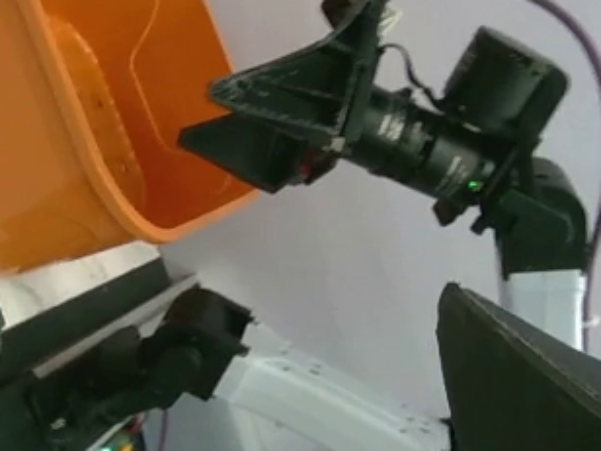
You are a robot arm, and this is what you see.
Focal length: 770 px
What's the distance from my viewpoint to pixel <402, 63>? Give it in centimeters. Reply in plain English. Depth: 88.8 cm.
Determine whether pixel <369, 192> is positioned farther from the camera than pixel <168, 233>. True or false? True.
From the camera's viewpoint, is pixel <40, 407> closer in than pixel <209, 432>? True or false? True.
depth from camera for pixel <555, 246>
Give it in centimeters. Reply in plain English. Pixel <555, 246> sits about 51.8 cm away.
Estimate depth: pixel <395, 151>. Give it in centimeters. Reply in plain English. About 51.0 cm.
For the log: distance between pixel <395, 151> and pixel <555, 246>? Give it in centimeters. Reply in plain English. It comes to 12.2 cm.
